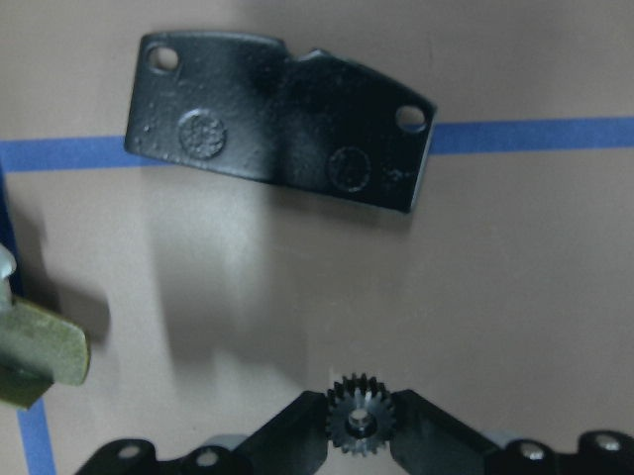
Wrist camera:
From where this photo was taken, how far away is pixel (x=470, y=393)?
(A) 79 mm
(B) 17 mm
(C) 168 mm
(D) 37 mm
C

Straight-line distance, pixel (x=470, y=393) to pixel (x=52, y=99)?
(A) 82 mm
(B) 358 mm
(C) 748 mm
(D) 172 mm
D

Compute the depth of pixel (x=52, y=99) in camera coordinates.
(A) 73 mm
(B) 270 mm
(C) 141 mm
C

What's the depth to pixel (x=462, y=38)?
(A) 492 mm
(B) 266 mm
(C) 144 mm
C

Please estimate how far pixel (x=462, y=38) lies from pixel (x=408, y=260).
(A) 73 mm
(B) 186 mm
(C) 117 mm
A

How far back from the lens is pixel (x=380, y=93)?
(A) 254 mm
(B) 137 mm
B

